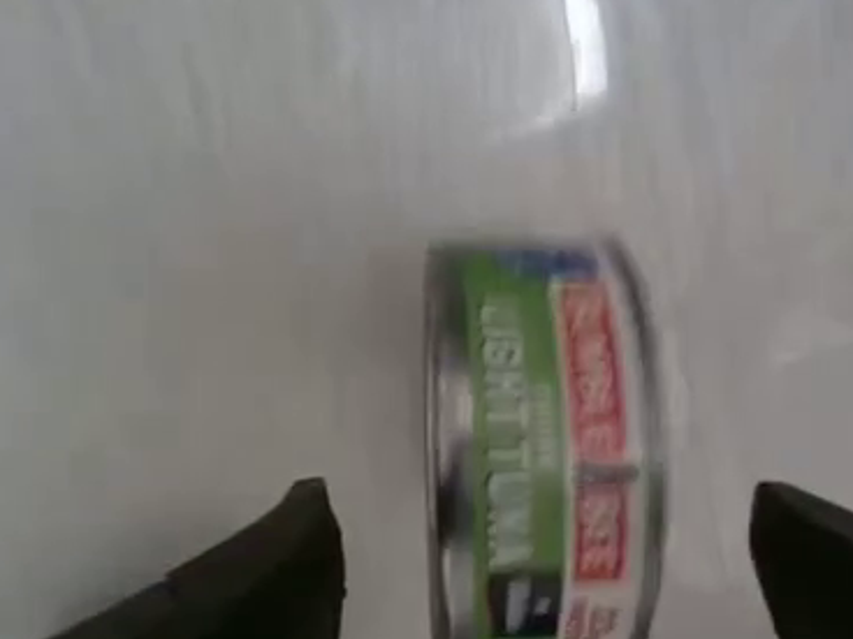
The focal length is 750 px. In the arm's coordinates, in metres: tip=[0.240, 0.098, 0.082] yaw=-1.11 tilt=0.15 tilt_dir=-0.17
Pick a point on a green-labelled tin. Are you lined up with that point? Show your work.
Green-labelled tin: at (541, 371)
Going straight down, the gripper lands at: (559, 506)
Offset right in the image: about -0.002 m
Offset up in the image: about 0.020 m
Image right, in the arm's axes = (cos(yaw), sin(yaw)) = (cos(-1.11), sin(-1.11)) = (0.445, -0.896)
Image up, in the arm's axes = (-sin(yaw), cos(yaw)) = (0.896, 0.445)
Move = offset right * image right + offset up * image up = -0.002 * (0.445, -0.896) + 0.020 * (0.896, 0.445) = (0.017, 0.011) m
Goal = tip + move = (0.240, 0.098) + (0.017, 0.011) = (0.257, 0.109) m
Length of the move = sqrt(0.017^2 + 0.011^2) = 0.02025 m
Lined up (within 0.02 m)? 0.02025 >= 0.02, so no
